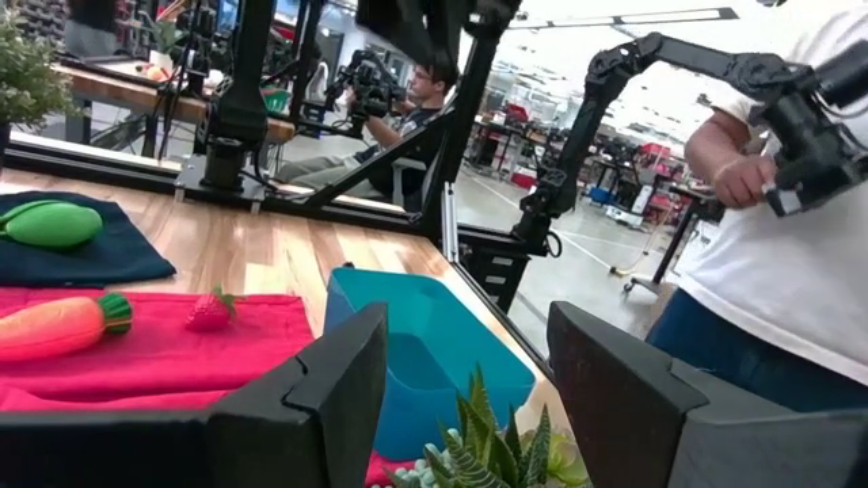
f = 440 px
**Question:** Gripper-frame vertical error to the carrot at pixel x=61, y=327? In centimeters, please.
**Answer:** down by 10.0 centimetres

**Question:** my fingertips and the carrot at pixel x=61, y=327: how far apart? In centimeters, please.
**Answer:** 33.6 centimetres

